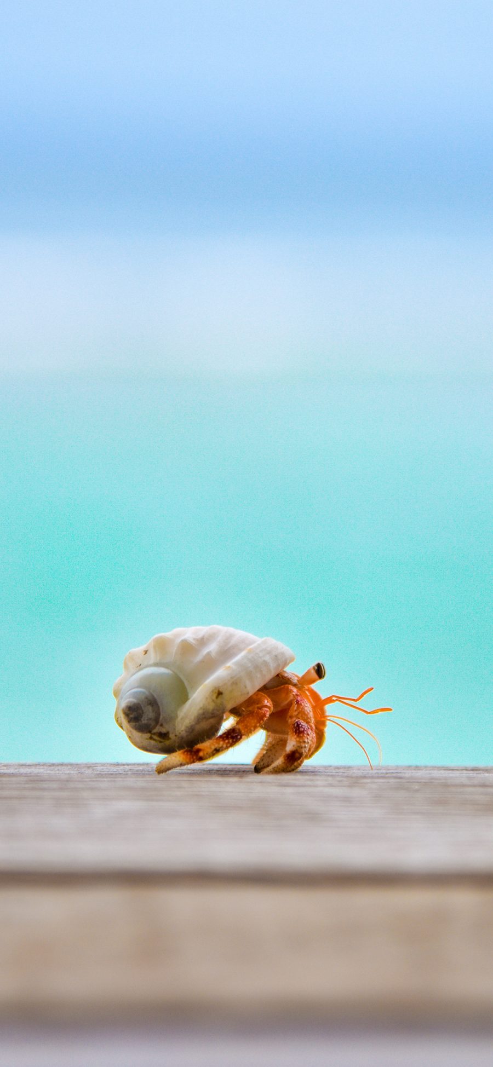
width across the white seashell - 0.7 inches.
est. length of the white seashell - 1.1 inches.
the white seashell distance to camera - 7.4 inches.
